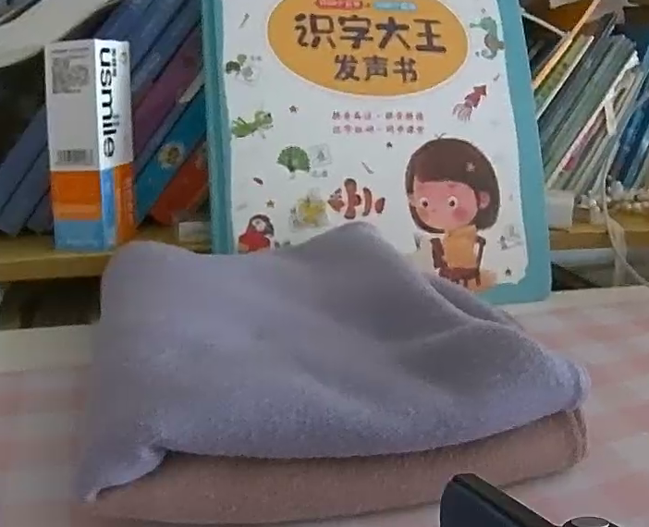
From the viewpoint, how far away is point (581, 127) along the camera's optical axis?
1.934ft

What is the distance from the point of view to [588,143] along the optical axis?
596mm

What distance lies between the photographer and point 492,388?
24.0cm

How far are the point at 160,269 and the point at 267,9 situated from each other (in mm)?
225

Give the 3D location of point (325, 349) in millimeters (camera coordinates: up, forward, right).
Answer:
(-34, 268, 1)

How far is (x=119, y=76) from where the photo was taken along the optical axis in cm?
45.7

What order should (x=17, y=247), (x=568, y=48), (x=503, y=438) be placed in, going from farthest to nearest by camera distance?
(x=568, y=48) > (x=17, y=247) > (x=503, y=438)

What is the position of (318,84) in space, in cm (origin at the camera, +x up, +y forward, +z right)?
(12.3, 46.7, -0.2)

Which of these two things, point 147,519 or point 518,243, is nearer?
point 147,519

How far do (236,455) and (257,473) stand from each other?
0.034 ft

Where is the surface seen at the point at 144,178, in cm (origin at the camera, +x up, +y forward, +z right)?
(6.5, 50.7, -13.4)

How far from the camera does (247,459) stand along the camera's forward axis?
22.3 cm

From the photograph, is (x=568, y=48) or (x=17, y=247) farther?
(x=568, y=48)

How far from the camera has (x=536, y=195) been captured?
0.500 meters

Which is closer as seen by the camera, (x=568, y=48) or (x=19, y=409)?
(x=19, y=409)

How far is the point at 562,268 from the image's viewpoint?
0.542 m

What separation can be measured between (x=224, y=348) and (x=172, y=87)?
30.4 centimetres

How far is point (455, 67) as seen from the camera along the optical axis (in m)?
0.490

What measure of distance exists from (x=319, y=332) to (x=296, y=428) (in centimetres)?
6.9

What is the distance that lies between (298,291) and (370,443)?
0.120m

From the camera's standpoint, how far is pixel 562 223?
535 millimetres

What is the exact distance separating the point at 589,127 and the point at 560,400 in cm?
41.4

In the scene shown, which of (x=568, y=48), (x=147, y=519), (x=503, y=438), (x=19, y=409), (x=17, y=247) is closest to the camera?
(x=147, y=519)
